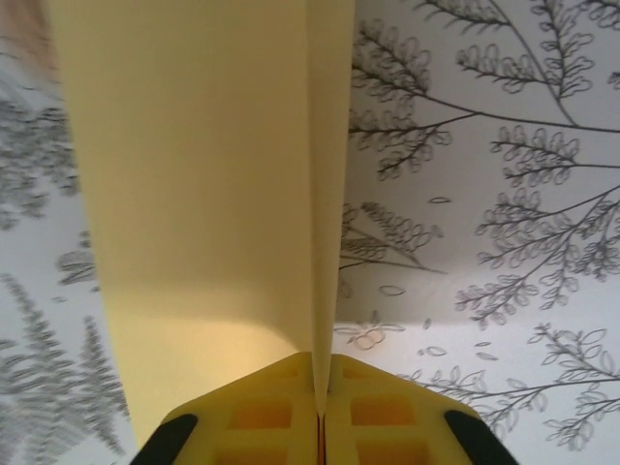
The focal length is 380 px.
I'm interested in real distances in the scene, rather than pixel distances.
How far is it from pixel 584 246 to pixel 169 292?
11.2 cm

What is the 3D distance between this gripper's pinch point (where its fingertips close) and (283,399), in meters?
0.026

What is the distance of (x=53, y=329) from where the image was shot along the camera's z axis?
0.122m

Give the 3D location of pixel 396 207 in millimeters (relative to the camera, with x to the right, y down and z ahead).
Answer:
(21, -6, 93)

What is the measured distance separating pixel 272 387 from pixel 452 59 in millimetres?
77

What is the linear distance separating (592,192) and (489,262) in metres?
0.027

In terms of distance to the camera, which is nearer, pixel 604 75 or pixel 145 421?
pixel 604 75

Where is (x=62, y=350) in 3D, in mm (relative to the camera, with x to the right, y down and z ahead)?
(-84, 39, 125)

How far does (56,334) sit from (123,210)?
0.055 m

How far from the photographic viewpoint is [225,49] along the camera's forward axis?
3.33 inches

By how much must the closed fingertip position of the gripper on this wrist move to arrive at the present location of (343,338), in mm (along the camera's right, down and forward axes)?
(7, -4, 16)

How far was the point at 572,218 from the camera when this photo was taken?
0.089 meters

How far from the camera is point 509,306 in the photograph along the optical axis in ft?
0.326

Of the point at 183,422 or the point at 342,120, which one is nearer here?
the point at 183,422

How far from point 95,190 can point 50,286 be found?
0.038m

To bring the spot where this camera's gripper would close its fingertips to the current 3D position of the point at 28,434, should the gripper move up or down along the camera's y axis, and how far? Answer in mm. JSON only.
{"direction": "down", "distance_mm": 43}

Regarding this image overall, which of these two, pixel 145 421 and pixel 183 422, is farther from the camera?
pixel 145 421

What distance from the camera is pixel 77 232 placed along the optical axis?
0.107 meters

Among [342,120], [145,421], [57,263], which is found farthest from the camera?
[145,421]

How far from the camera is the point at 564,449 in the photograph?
4.52 inches

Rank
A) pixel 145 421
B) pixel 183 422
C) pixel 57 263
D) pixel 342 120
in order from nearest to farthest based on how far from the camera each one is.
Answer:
pixel 183 422
pixel 342 120
pixel 57 263
pixel 145 421

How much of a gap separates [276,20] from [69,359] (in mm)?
125

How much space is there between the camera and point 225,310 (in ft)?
0.365

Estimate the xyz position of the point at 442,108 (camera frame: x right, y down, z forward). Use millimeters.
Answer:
(29, -28, 84)

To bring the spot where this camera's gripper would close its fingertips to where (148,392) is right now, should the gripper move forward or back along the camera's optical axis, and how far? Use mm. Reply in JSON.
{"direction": "forward", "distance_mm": 34}

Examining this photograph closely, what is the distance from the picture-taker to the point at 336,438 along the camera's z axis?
0.056m

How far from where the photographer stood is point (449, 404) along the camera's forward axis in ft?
0.213
